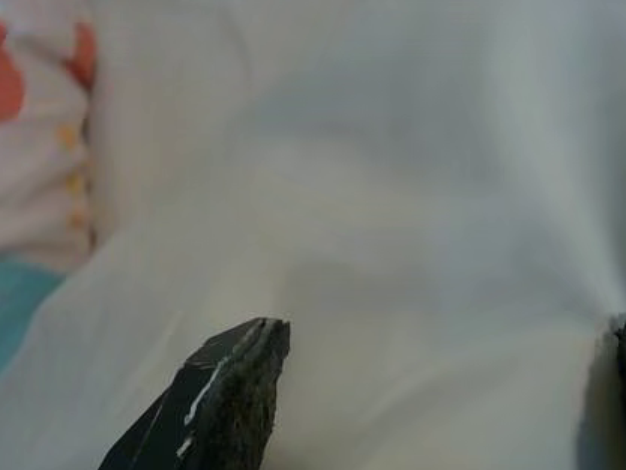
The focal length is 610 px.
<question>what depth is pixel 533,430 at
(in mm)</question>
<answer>102 mm</answer>
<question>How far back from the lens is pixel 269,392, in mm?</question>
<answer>100 mm</answer>
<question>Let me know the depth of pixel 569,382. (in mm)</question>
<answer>101 mm</answer>
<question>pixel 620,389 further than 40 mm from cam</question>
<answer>Yes</answer>
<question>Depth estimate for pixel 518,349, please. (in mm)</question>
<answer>107 mm</answer>
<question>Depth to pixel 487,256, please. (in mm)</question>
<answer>114 mm</answer>
